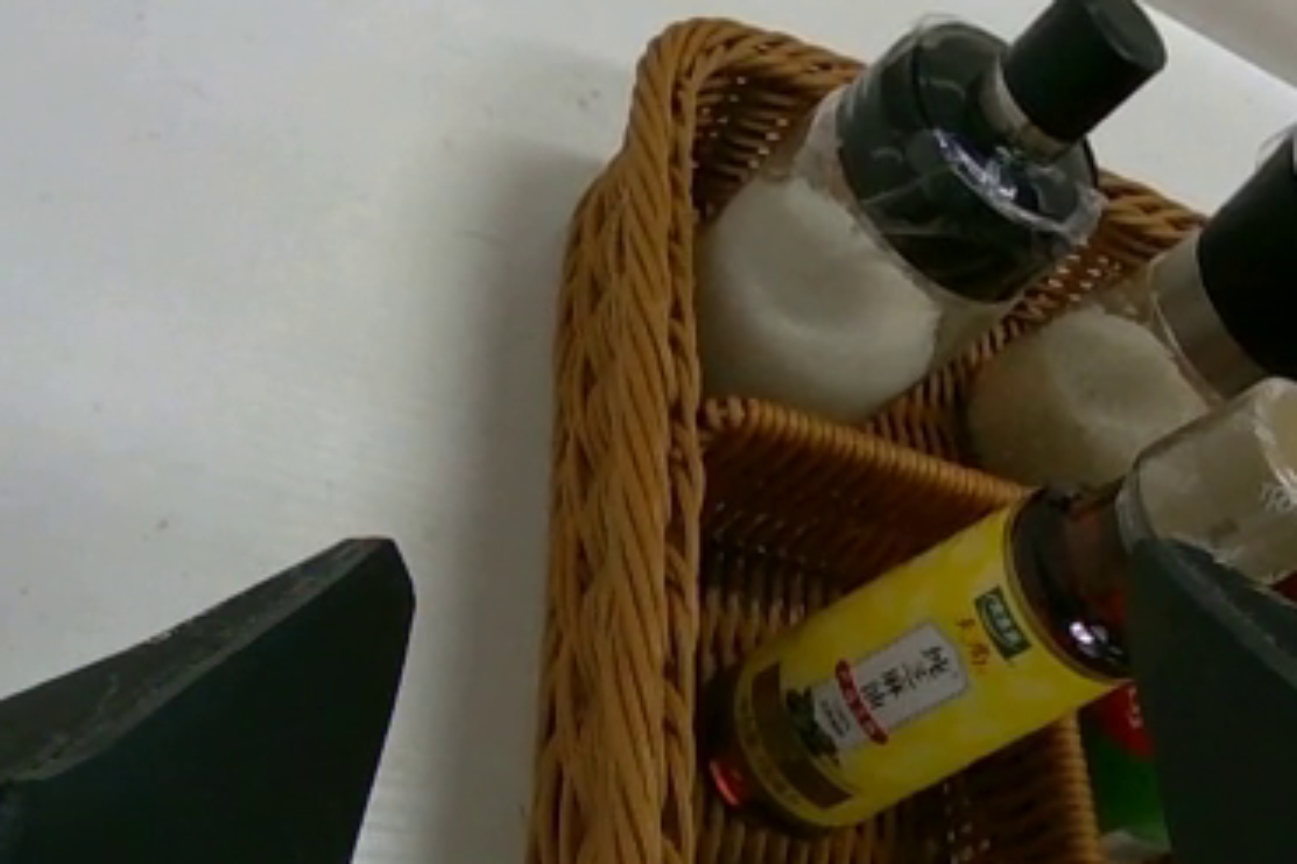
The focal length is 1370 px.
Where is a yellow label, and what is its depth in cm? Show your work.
Position in the image: (917, 676)
Edges: (858, 593), (955, 771)
Apparent size = sqrt((955 - 858)^2 + (771 - 593)^2) = 203 px
Actual size ≈ 3.9 cm
Depth = focal length * actual size / apparent size = 1370 * 3.9 / 203 = 26.3 cm
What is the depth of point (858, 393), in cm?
32.2
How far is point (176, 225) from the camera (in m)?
0.30
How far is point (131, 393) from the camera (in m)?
0.28
